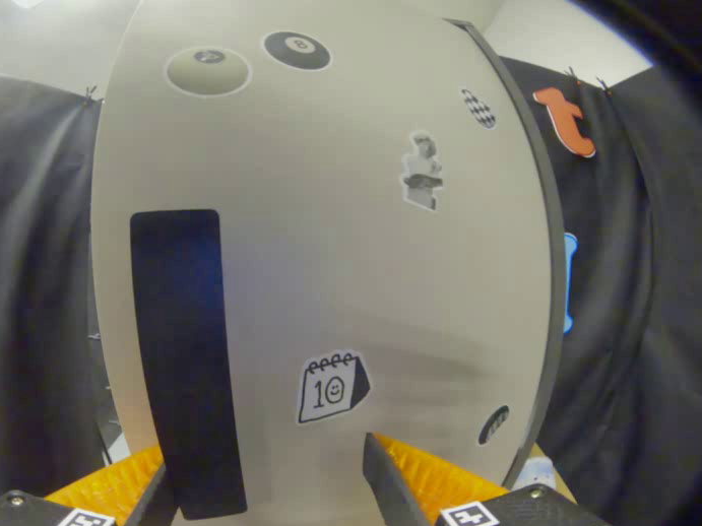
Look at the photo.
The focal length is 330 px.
Input: In terms of distance from the camera, does the point at (15, 262) exceed the point at (100, 486)? Yes or no?
Output: Yes.
Input: The point at (408, 505) — depth? Use a full sentence.
Output: The distance from the camera to the point at (408, 505) is 7.9cm.
Input: Is the camera closer to the point at (19, 331) than to the point at (166, 497)? Yes or no?
Output: No.
